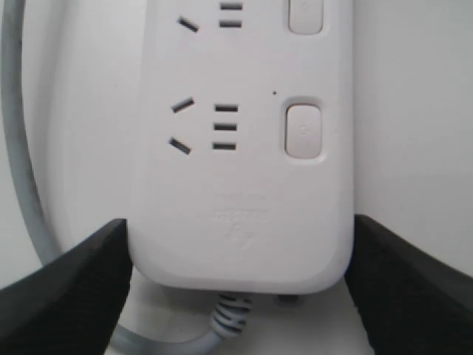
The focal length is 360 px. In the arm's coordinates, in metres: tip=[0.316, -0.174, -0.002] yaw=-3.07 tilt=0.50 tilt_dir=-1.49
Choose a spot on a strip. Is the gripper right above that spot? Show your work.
Strip: pixel (236, 186)
Going straight down, the gripper lands at: (240, 258)
Error right in the picture ≈ 0.000 m
Error up in the picture ≈ 0.023 m
Picture right, in the arm's axes = (cos(yaw), sin(yaw)) = (cos(-3.07), sin(-3.07)) = (-0.997, -0.072)
Picture up, in the arm's axes = (-sin(yaw), cos(yaw)) = (0.072, -0.997)
Move = error right × picture right + error up × picture up = 0.000 × (-0.997, -0.072) + 0.023 × (0.072, -0.997) = (0.002, -0.023) m
Target = tip + move = (0.316, -0.174) + (0.002, -0.023) = (0.318, -0.197) m
Distance to move = √(0.002² + (-0.023)²) = 0.023 m
Lined up (within 0.02 m)? 0.023 ≥ 0.02, so no
